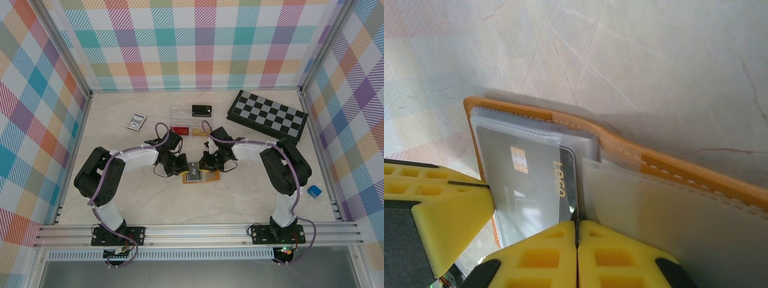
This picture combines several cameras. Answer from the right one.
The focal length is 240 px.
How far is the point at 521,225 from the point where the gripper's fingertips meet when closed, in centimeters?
3.9

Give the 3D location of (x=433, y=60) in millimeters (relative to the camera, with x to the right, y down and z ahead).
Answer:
(-85, -51, 141)

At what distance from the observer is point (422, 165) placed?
0.423ft

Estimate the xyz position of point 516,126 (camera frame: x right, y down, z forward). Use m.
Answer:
(-0.023, -0.007, 0.094)

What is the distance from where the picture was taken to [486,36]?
0.330 feet

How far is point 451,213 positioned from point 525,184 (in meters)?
0.04

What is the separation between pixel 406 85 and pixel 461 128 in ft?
0.27

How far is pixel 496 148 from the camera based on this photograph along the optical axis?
0.11 m

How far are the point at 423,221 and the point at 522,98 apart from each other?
0.06 m

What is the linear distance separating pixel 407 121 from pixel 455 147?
9.6 centimetres

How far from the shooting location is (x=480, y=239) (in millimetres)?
214

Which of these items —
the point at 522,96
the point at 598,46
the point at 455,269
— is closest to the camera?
the point at 598,46

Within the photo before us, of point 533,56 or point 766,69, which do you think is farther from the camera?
point 533,56

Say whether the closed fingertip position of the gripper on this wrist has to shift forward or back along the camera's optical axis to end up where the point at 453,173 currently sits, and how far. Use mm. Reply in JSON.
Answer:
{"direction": "forward", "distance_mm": 37}

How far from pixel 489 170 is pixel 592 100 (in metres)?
0.07

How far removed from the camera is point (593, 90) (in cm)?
7.6

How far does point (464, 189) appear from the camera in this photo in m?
0.12

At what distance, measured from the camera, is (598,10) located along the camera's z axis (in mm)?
65

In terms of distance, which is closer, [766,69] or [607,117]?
[766,69]

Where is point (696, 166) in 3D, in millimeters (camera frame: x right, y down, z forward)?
(32, 6, 61)

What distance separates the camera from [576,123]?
84mm

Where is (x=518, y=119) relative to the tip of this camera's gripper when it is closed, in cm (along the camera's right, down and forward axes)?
(-2.4, -4.6, 0.4)

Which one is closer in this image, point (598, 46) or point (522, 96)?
point (598, 46)

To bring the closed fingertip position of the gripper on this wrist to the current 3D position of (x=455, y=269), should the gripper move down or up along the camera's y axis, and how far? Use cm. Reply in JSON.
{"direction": "down", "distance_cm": 14.4}

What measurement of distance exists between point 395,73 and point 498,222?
16.1cm

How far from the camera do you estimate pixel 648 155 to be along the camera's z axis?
0.221 ft

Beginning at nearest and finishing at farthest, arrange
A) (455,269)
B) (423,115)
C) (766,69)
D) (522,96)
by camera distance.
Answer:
(766,69) < (522,96) < (423,115) < (455,269)
